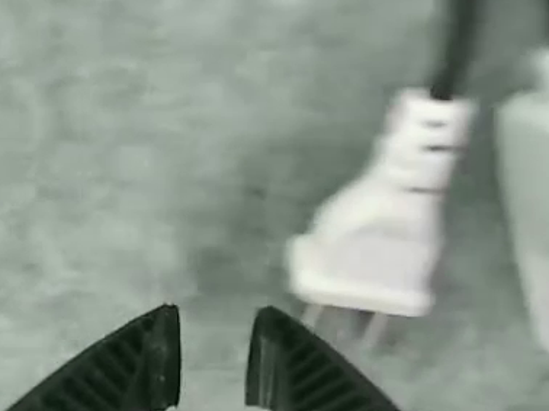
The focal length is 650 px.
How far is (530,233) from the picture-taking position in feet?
0.393

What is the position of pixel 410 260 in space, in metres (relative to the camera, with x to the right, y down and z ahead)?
(0.025, 0.010, 0.122)

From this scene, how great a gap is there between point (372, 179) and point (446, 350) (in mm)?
40

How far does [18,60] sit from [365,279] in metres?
0.072

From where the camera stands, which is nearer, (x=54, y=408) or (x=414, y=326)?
(x=54, y=408)

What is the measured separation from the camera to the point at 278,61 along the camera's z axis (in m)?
0.110

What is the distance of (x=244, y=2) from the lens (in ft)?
0.348

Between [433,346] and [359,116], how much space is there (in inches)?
1.96

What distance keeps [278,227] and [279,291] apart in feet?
0.044

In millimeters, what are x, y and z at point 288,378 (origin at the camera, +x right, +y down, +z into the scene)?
(2, 28, 106)

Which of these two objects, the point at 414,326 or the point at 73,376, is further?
the point at 414,326

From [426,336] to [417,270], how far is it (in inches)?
0.63

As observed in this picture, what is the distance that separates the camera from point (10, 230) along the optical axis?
0.119 metres

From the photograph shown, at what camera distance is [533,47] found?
111 millimetres

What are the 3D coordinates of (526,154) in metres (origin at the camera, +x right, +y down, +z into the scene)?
(0.042, -0.008, 0.113)

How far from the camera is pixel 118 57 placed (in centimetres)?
10.8

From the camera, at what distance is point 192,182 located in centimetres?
11.7

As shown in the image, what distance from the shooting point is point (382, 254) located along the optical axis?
12.1 centimetres

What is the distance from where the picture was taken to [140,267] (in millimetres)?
123

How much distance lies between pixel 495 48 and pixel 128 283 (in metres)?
0.077
